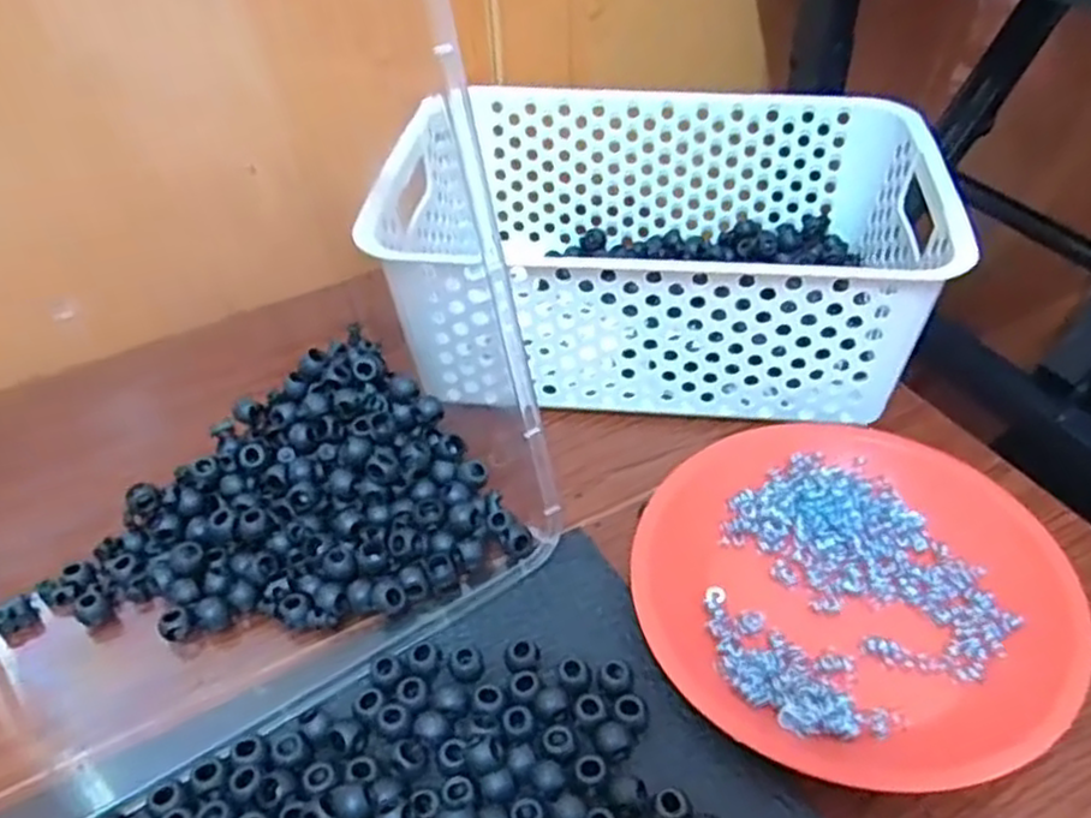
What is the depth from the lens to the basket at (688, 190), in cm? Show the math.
Opposite edges: (354, 237), (980, 256)
Physical size parallel to the image plane ≈ 38.0 cm
Size in the image = sqrt((980 - 354)^2 + (256 - 237)^2) = 626 px
Focal length ≈ 840 px
Distance = focal length * physical size / size in the image = 840 * 38.0 / 626 = 51.0 cm
